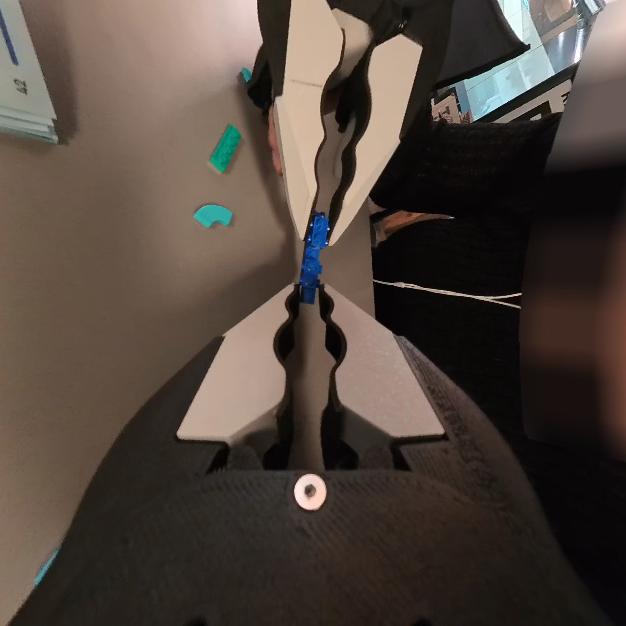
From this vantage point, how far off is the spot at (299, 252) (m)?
Roughly 0.183 m.

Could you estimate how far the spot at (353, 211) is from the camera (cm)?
Roughly 14.6 cm.

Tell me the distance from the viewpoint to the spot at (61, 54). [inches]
Roughly 3.7 in.

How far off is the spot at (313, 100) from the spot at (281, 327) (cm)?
Roughly 10.7 cm.

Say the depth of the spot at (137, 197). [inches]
Roughly 4.2 in.

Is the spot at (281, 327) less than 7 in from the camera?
Yes.

